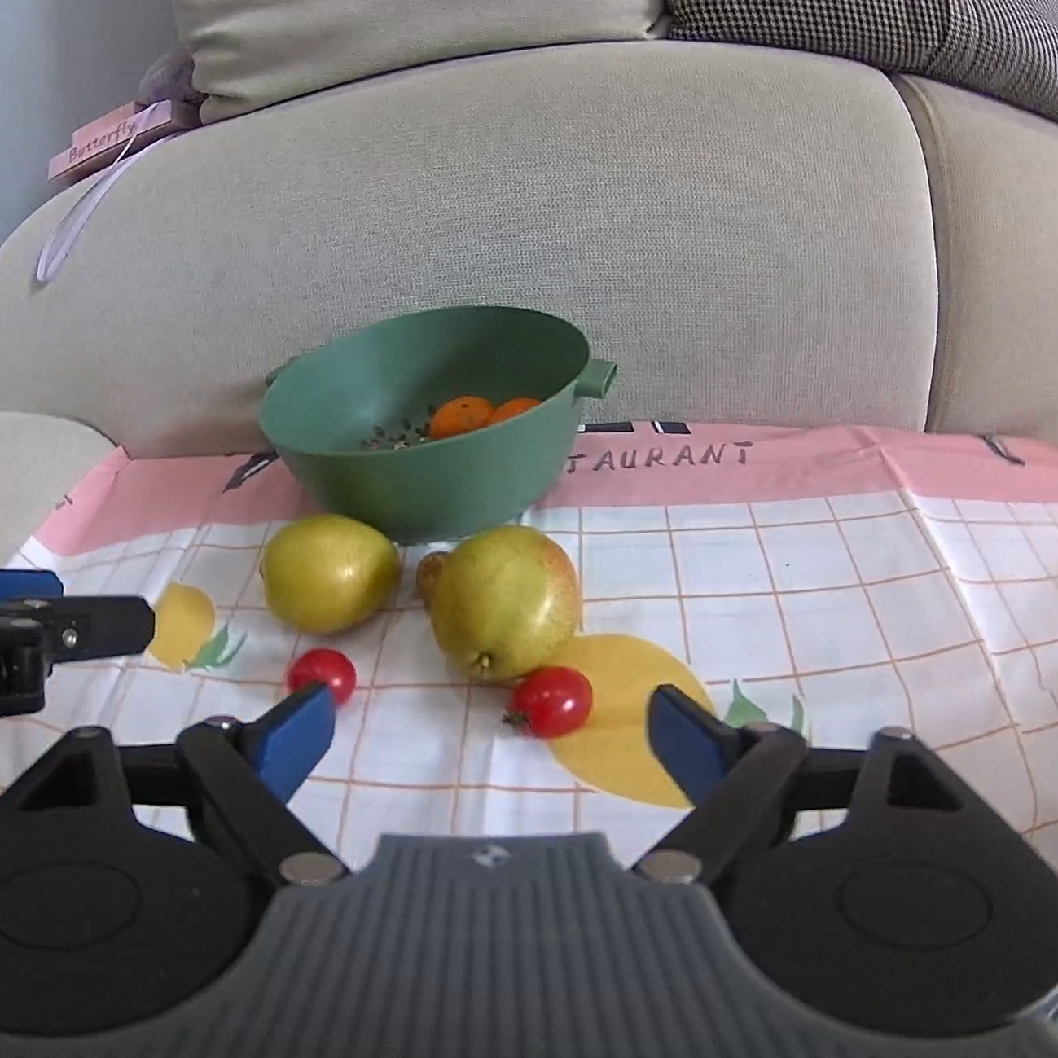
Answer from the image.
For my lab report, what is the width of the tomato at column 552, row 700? roughly 3.0 cm
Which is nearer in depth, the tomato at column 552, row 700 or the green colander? the tomato
